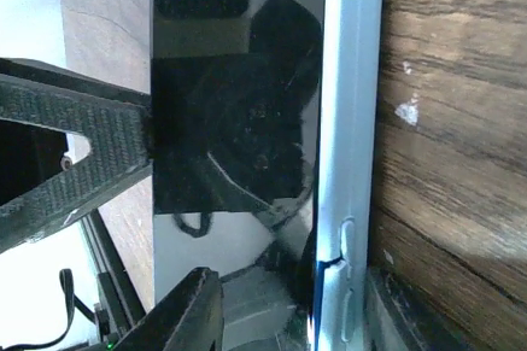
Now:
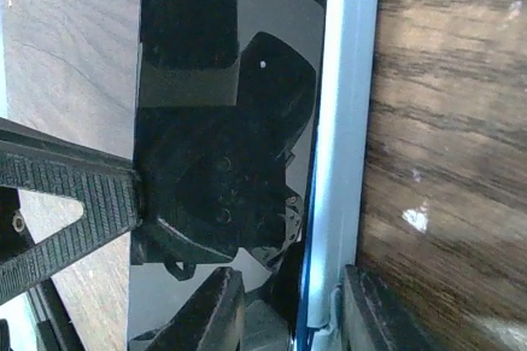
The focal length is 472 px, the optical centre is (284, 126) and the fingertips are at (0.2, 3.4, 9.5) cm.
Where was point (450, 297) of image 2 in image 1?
[439, 186]
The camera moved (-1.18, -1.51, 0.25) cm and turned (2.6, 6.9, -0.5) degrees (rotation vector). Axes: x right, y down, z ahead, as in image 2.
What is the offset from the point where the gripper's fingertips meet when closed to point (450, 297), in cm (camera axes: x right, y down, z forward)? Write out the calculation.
In image 1: (439, 186)
Lens distortion: small
Corrected for the turn = (439, 186) rotated by (-2.6, -6.9, 0.5) degrees = (378, 207)
Parallax in y = 207 − 297 = -90 px
Pixels from centre = 207 − 126 = 81 px
Depth = (focal length × move down − pixels from centre × move ahead) / parallax = (472 × (-1.51) − 81 × 0.25) / (-90) = (-712.72 − 20.25) / (-90) = -732.97 / (-90) = 8.1 cm
Right of the camera = (x − centre x) × depth / focal length = (450 − 284) × 8.1 / 472 = 2.8 cm
Down from the camera = (y − centre y) × depth / focal length = (297 − 126) × 8.1 / 472 = 2.9 cm
Offset = (right, down, depth) − fingertips = (2.8, 2.9, 8.1) − (0.2, 3.4, 9.5) = (2.6, -0.5, -1.4) cm
Between the fingers? maybe
